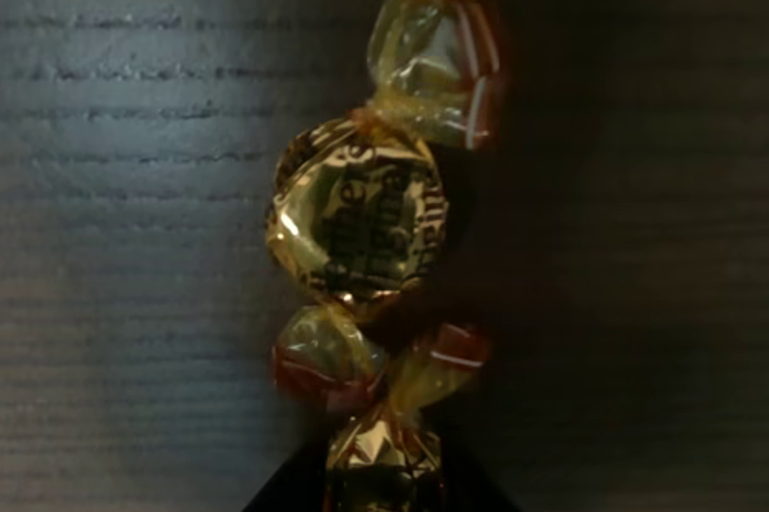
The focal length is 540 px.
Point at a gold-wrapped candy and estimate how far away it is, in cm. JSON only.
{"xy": [354, 235], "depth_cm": 6.4}
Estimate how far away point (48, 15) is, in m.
0.07
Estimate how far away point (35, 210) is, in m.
0.08
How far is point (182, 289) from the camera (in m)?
0.08
